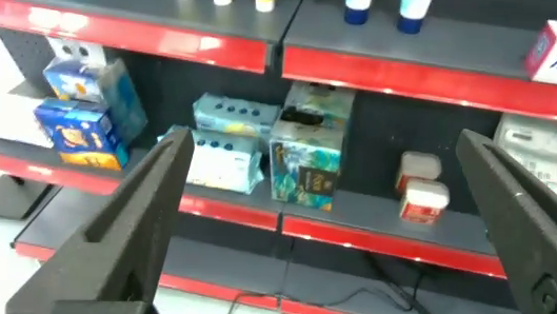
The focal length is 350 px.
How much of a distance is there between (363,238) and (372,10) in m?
0.444

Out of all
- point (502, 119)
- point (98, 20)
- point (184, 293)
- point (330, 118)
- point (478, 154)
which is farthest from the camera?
point (184, 293)

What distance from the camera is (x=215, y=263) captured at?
104.9cm

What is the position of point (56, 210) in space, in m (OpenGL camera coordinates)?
(-0.736, -0.178, -1.199)

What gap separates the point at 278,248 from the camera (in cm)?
107.2

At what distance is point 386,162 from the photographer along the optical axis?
847 millimetres

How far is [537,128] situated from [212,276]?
914 millimetres

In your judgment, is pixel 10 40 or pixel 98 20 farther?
pixel 10 40

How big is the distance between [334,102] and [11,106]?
74.1 cm

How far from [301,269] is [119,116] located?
647 mm

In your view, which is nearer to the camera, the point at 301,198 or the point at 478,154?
the point at 478,154

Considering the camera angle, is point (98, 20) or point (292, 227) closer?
point (98, 20)

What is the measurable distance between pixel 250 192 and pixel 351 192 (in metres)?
0.230

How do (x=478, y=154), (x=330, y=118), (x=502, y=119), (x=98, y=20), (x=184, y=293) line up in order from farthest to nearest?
(x=184, y=293)
(x=502, y=119)
(x=330, y=118)
(x=98, y=20)
(x=478, y=154)

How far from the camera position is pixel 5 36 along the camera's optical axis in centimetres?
94.3

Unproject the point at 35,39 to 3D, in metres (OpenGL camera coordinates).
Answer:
(-0.636, 0.309, -0.946)

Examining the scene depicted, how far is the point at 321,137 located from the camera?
2.042 feet

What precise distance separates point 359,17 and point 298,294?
30.68 inches

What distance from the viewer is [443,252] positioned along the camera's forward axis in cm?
68.5

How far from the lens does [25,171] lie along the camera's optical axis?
2.832 feet

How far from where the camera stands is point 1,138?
2.960ft

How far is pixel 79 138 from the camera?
76.5 centimetres

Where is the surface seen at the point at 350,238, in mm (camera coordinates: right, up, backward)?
(154, -173, -719)
